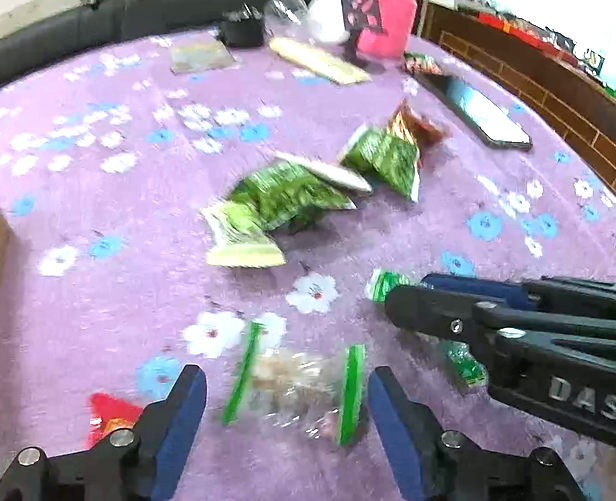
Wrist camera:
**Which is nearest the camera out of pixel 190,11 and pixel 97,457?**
Pixel 97,457, by the look of it.

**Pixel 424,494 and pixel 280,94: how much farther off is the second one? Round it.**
That's about 25 cm.

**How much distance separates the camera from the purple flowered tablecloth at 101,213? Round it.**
Estimated at 18 cm.

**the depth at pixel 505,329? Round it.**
8 cm, roughly.

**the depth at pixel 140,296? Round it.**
15 cm from the camera.

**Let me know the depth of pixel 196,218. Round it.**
The depth is 19 cm.

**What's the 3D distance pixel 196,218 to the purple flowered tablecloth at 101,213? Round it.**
It's about 7 cm.

